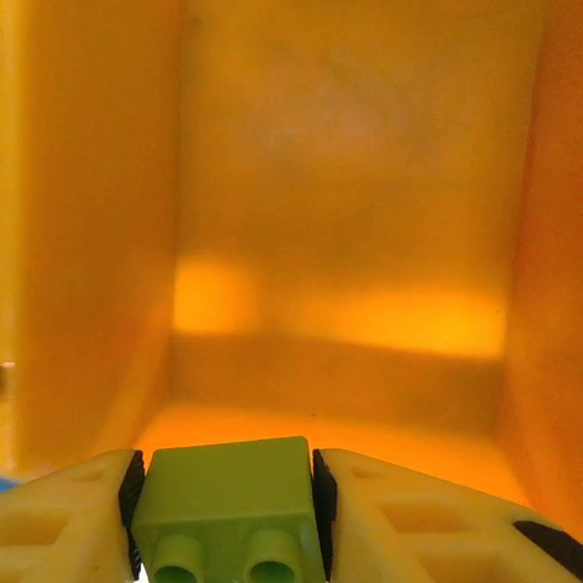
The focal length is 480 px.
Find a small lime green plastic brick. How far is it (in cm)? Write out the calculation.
Position in the image: (225, 492)
Opposite edges: (131, 525), (315, 509)
Size in the image = √((315 - 131)² + (525 - 509)²) = 185 px
Physical size ≈ 3.0 cm
Distance = focal length · physical size / size in the image = 480 · 3.0 / 185 = 7.8 cm
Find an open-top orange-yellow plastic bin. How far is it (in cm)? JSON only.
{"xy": [341, 242], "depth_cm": 13.9}
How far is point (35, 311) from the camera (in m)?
0.086
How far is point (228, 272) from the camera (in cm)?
14.7
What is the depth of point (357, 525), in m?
0.065
